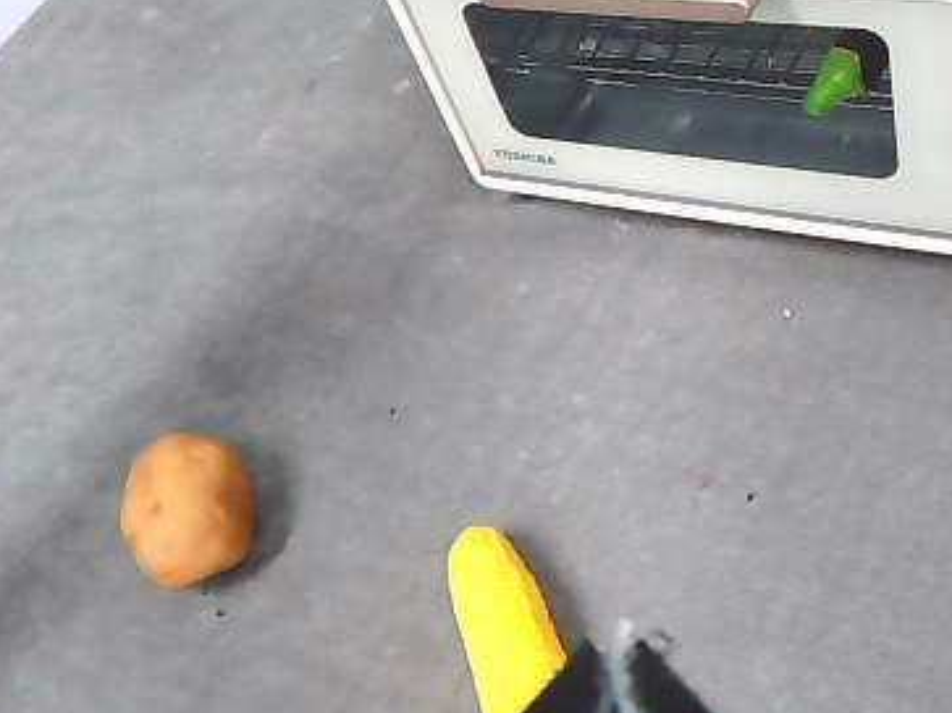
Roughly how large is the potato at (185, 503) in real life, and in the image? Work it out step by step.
Physical size ≈ 7.7 cm
Edges: (158, 441), (217, 573)
Apparent size = √((217 - 158)² + (573 - 441)²) = 145 px
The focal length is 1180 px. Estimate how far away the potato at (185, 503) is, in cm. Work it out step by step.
Distance from the camera = focal length × physical size / apparent size = 1180 × 7.7 / 145 = 62.7 cm
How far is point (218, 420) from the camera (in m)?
0.688
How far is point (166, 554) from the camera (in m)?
0.584
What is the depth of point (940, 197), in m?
0.566
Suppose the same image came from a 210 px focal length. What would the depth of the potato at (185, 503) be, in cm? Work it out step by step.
Distance from the camera = focal length × physical size / apparent size = 210 × 7.7 / 145 = 11.2 cm
